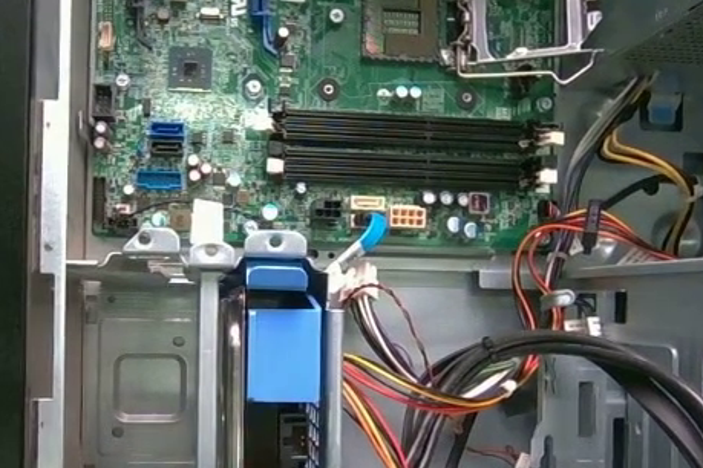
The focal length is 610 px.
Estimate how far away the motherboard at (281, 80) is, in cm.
32.2
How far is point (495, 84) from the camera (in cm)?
32.5
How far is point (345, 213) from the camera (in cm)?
31.5
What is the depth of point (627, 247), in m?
0.29
